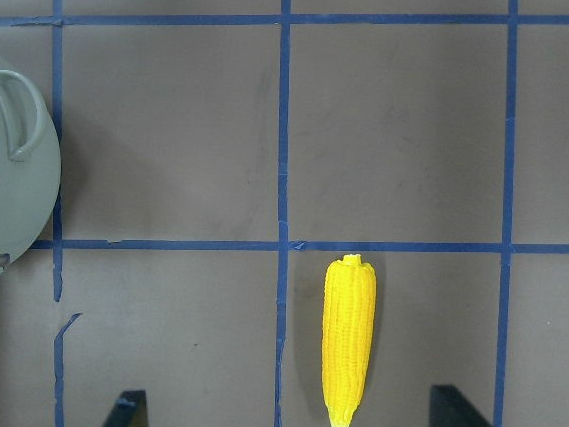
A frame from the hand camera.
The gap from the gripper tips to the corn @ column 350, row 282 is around 307 mm.
